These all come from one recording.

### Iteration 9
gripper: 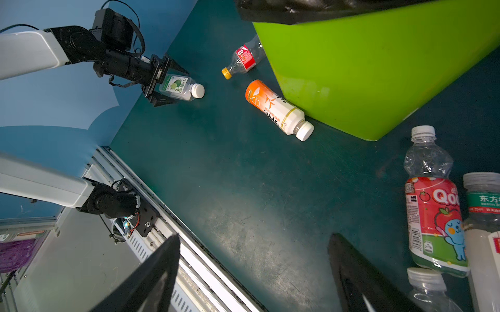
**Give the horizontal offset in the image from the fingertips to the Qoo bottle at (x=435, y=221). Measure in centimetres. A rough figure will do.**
27 right


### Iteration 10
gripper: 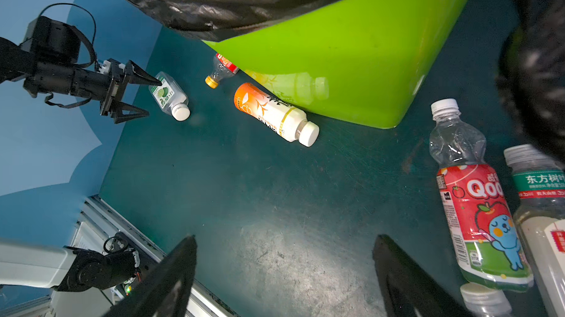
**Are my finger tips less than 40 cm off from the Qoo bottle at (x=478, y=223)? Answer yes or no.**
yes


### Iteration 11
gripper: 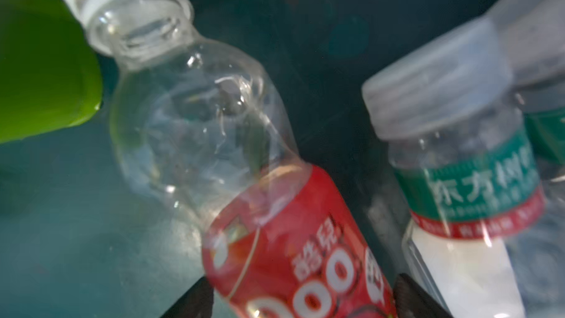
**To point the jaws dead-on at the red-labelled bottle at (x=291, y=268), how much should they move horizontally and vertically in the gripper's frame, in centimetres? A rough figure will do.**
0 left / 3 up


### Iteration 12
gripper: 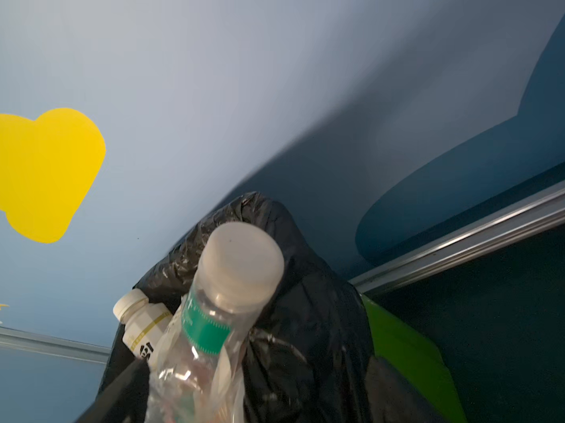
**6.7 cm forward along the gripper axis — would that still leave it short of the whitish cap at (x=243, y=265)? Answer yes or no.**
no

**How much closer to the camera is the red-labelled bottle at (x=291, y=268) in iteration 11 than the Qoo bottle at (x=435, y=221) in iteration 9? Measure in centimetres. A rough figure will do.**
19

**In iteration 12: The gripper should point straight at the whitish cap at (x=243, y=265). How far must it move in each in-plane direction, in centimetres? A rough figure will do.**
0 left / 1 up

